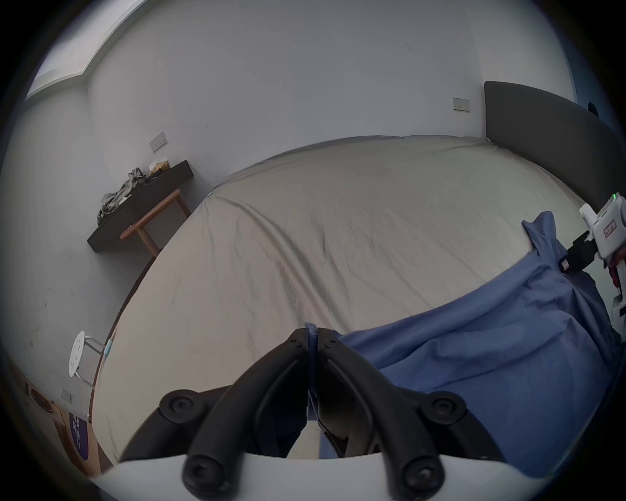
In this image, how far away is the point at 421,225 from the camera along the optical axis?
31.8cm

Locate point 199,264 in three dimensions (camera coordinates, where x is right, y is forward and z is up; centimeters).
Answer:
(-27.9, 39.9, -3.2)

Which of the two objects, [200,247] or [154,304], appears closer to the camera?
[154,304]

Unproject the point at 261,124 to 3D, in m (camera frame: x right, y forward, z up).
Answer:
(-0.323, 0.945, 0.790)

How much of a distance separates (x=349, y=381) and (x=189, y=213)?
49.00 inches

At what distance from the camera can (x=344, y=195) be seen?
1.543ft

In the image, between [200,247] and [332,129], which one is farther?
[332,129]

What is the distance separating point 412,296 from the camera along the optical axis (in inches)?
8.74

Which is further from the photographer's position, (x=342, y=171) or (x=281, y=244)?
(x=342, y=171)

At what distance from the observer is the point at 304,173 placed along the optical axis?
0.695m

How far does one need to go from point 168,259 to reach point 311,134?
3.368 feet

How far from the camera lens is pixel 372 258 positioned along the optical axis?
11.39 inches

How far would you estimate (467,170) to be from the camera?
45.9 cm

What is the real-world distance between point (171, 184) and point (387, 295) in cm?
129.0

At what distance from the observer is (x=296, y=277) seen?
0.299m

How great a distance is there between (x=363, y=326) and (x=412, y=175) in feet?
1.599

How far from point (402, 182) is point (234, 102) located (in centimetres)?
110.0

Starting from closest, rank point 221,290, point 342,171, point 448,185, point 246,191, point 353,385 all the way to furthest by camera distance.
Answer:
point 353,385, point 221,290, point 448,185, point 342,171, point 246,191

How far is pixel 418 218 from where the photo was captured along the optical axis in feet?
1.103

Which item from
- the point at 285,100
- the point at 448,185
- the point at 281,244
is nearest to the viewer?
the point at 281,244

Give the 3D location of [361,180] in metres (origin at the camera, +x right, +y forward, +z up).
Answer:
(0.146, 0.522, 0.216)

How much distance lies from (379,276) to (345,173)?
0.454 meters

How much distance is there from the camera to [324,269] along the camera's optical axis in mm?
298
